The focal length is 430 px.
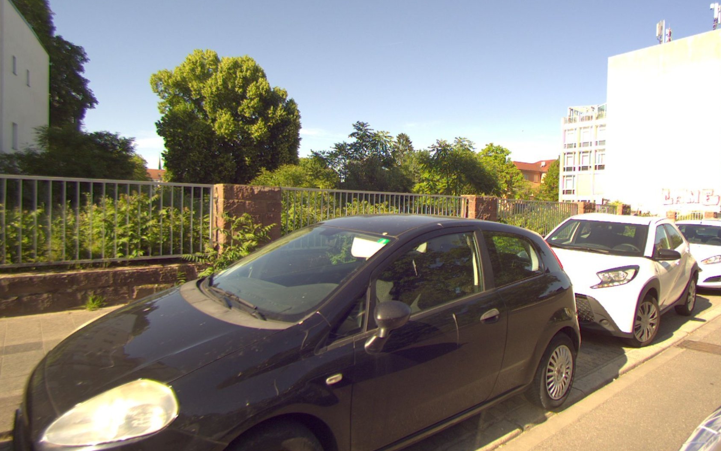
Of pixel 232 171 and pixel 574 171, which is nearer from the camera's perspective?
pixel 232 171

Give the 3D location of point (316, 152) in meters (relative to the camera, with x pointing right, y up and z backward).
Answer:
(-2.68, 4.25, -25.89)

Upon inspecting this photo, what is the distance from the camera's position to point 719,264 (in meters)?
8.21

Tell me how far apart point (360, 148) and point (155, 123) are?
110 ft

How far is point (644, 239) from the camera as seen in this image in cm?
564

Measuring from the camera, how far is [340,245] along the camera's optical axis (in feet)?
8.74

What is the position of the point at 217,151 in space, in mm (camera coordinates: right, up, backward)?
(-16580, 8238, -49559)

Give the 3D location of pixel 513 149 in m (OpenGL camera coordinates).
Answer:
(27.11, 12.85, -74.39)

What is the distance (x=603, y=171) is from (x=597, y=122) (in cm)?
738

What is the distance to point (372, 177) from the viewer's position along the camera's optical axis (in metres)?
15.8

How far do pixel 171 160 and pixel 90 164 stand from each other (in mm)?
27760

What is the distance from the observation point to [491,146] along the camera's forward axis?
2919 inches

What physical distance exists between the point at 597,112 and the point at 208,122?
55798mm

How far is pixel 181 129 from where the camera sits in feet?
155

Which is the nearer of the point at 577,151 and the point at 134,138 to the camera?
the point at 134,138

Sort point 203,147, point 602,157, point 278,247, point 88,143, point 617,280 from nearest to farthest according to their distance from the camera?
1. point 278,247
2. point 617,280
3. point 88,143
4. point 203,147
5. point 602,157

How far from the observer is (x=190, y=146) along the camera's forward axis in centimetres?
4700

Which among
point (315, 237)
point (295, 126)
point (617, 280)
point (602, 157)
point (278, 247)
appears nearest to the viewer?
point (315, 237)

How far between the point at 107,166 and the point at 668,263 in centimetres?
2584

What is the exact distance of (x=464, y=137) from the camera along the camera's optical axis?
24791mm

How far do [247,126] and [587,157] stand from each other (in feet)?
169

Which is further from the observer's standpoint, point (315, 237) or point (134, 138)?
point (134, 138)

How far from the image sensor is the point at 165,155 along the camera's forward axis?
48.0m
